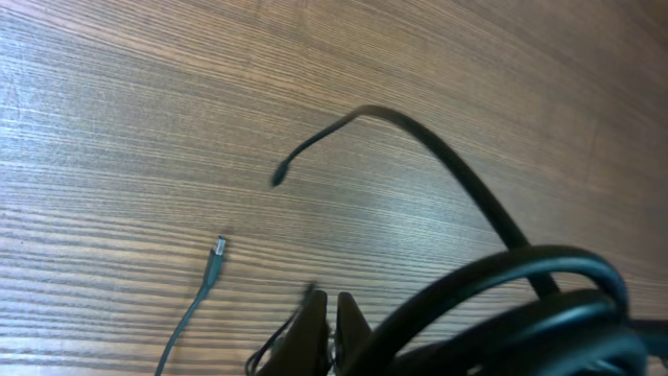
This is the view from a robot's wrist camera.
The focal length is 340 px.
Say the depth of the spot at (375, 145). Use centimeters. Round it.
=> 33
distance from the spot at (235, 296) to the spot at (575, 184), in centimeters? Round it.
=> 46
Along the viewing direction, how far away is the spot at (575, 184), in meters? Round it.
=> 0.46
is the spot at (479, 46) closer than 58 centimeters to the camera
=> Yes.
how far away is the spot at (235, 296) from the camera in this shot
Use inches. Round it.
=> 11
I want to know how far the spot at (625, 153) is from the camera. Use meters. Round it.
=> 0.51
